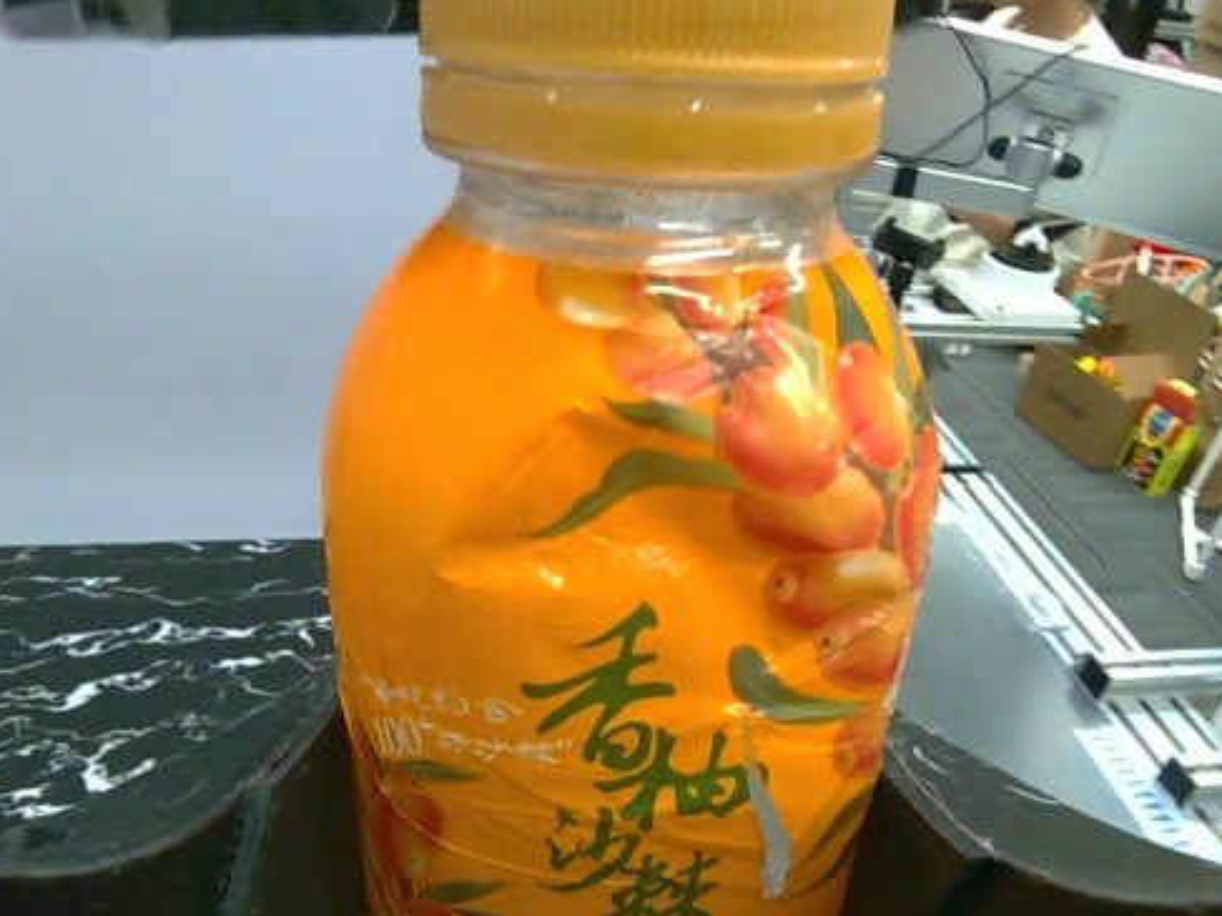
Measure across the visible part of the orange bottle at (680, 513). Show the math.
Real span ≈ 5.6 cm
Endpoints: (324, 513), (932, 513)
Span in pixels = 932 − 324 = 608 px
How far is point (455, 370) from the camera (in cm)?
8.0
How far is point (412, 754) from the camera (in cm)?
9.2
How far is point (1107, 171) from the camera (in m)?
0.885
